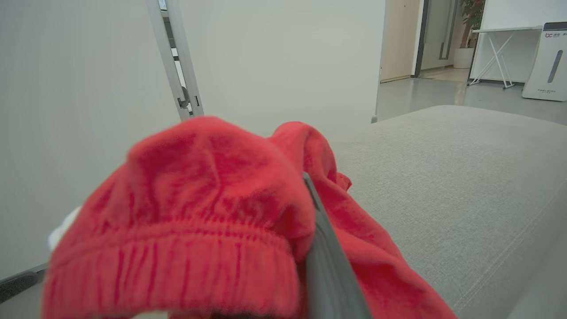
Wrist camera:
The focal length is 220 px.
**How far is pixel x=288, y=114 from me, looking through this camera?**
The depth is 95.0 centimetres.

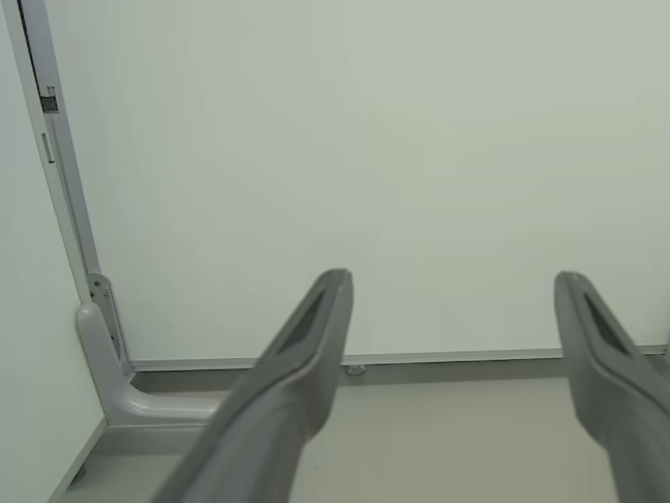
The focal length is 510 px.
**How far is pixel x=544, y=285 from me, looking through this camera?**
The depth is 79.1 centimetres.

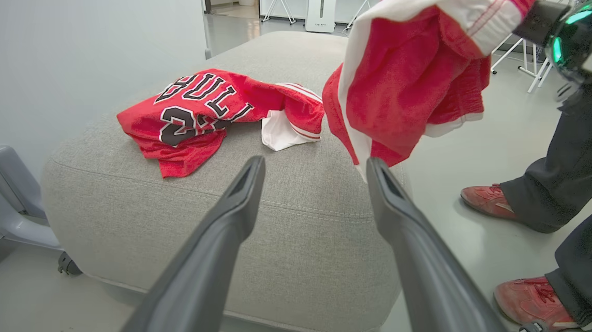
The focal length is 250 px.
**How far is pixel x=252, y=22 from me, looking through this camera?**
The depth is 326.9 centimetres.

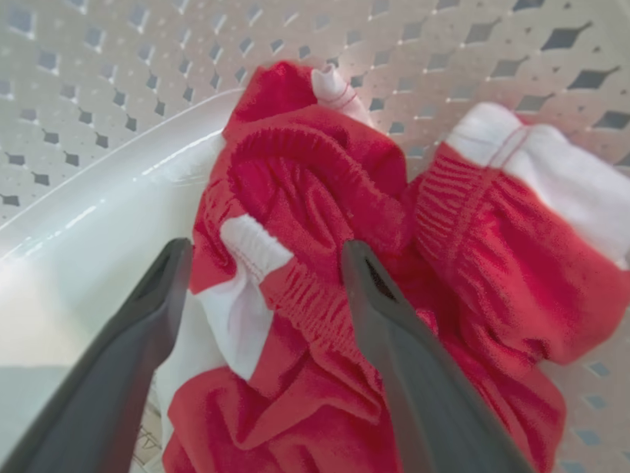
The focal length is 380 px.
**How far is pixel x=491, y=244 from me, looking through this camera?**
The depth is 10.4 centimetres.

